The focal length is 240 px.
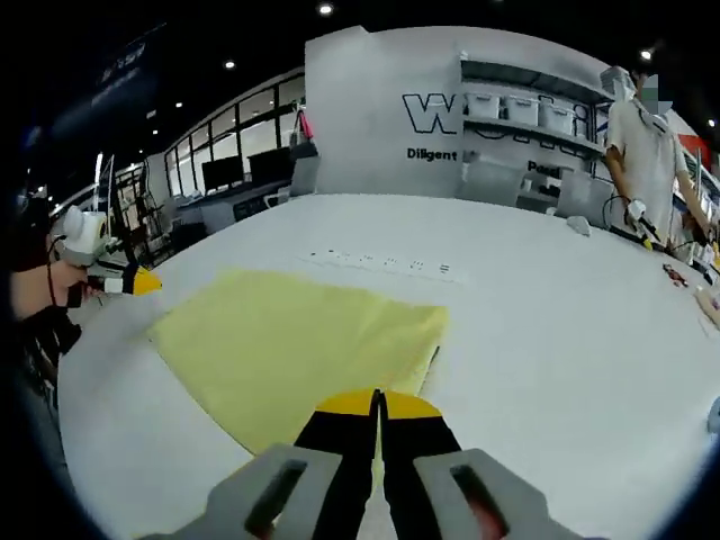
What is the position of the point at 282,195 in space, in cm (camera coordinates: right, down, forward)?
(-89.2, -85.3, 210.4)

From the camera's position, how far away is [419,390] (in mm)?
165

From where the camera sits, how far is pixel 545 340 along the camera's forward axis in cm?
20.2

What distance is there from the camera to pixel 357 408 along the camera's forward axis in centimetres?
8.7

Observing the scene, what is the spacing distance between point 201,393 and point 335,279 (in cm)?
22.9

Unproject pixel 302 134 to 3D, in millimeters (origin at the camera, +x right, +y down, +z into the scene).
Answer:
(-774, -1593, 2123)

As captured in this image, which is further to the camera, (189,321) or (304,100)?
(304,100)

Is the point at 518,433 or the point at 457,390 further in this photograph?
the point at 457,390

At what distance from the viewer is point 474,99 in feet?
4.361

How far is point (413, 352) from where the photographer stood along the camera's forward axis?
0.649 ft

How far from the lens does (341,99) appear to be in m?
2.023

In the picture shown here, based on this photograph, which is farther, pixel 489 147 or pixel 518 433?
pixel 489 147

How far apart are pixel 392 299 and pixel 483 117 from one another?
1.861m

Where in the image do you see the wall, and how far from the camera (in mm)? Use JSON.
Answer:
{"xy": [371, 113], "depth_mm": 2075}

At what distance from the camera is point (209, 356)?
0.659 feet

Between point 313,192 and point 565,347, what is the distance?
2055mm

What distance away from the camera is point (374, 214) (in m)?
0.635

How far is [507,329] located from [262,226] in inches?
25.67
